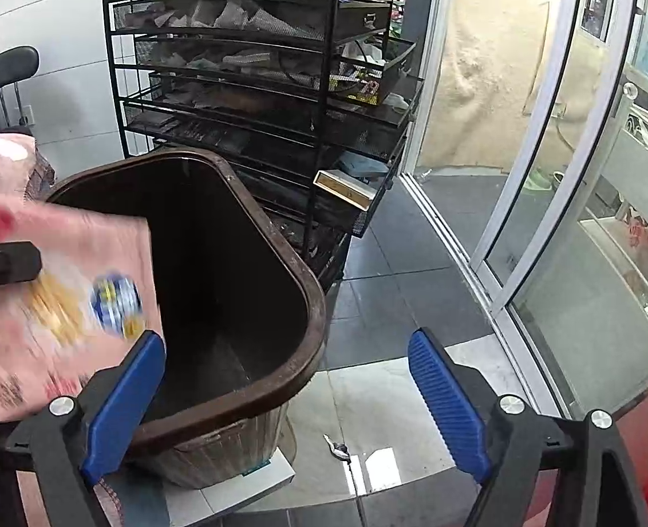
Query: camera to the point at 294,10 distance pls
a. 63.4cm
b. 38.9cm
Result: b
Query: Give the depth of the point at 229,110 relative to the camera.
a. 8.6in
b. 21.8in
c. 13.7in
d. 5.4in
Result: b
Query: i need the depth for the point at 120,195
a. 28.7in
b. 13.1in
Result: b
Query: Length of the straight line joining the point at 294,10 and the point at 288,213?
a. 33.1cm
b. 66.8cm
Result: a
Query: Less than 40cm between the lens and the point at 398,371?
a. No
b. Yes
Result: a
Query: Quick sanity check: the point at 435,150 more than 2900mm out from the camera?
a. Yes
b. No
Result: b
